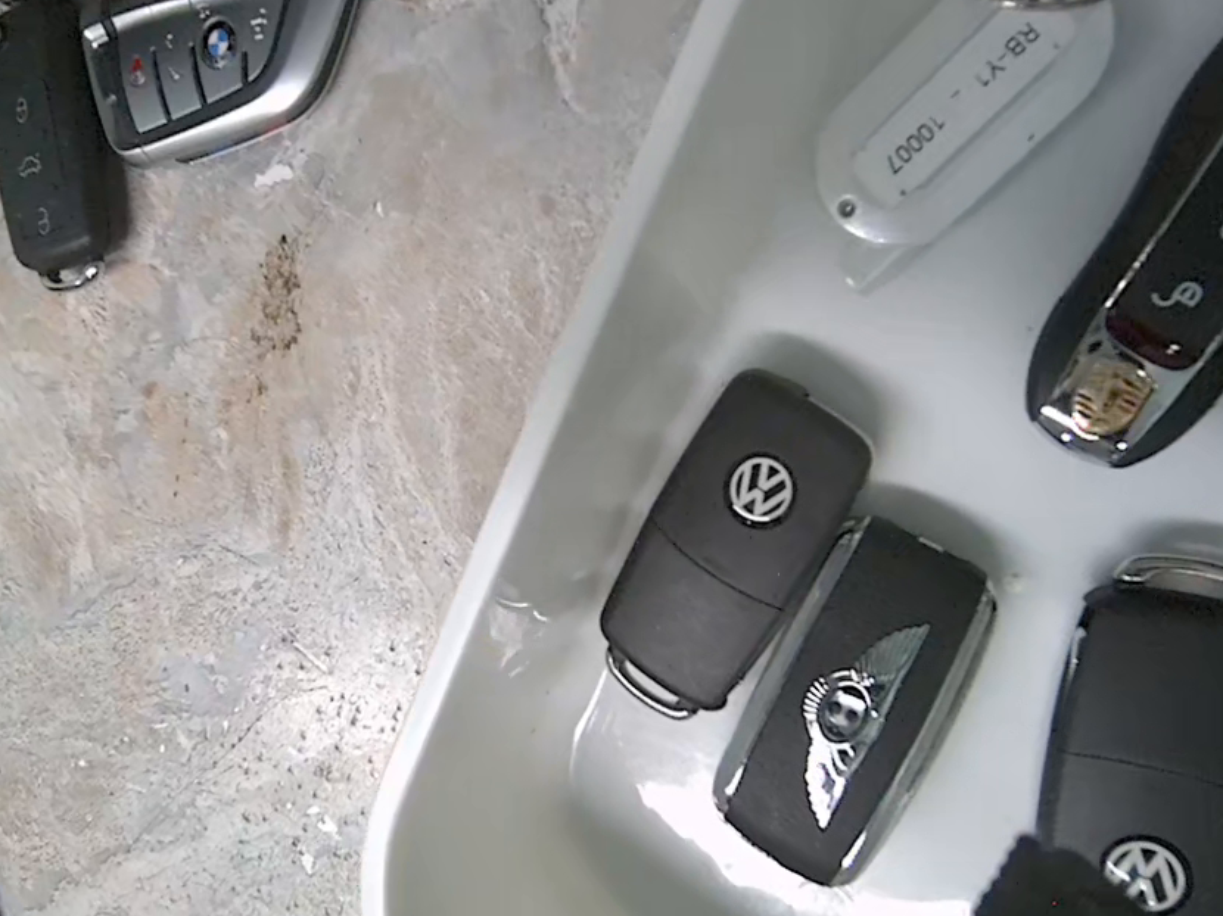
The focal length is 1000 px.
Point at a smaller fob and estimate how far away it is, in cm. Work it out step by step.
Pixel: (762, 486)
Opposite edges: (635, 696), (817, 405)
Size in pixels = √((817 − 635)² + (696 − 405)²) = 343 px
Actual size ≈ 6.8 cm
Distance = focal length × actual size / size in pixels = 1000 × 6.8 / 343 = 19.8 cm
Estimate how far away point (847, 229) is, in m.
0.191
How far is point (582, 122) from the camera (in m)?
0.226
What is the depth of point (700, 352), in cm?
21.1
